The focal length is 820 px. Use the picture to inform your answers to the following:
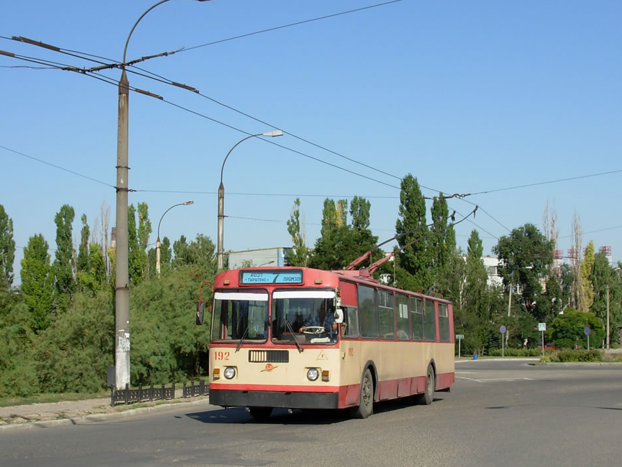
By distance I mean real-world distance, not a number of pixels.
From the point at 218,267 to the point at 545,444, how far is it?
54.8ft

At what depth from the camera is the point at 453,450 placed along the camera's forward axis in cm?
1141

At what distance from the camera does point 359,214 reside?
77348 mm

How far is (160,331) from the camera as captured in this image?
25317 mm

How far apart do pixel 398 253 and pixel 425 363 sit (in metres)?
53.4

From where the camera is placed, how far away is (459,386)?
99.8ft

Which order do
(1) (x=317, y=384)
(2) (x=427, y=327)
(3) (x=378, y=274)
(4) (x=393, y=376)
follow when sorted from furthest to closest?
(3) (x=378, y=274) > (2) (x=427, y=327) > (4) (x=393, y=376) > (1) (x=317, y=384)

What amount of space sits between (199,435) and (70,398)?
821cm

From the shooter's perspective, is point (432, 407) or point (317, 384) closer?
point (317, 384)

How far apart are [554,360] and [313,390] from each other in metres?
43.8

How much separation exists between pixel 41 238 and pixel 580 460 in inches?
2250

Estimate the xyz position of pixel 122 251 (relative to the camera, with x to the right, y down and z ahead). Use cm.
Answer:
(-444, 44, 1926)

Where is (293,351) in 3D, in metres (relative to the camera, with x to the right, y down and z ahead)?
(-0.32, 2.13, 14.76)

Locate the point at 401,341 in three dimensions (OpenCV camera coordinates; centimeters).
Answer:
(209, 252, 1902)

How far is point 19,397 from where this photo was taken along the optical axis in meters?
22.0

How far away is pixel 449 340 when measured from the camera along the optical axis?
2455 centimetres

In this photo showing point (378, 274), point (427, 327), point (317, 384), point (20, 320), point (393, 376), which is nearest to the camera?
point (317, 384)

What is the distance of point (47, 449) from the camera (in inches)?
444

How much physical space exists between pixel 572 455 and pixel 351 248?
53479 millimetres

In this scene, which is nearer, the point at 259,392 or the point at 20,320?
the point at 259,392

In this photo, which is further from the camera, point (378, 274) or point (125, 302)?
point (378, 274)

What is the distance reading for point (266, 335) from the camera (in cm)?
1500

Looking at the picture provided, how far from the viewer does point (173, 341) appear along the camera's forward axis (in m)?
26.4
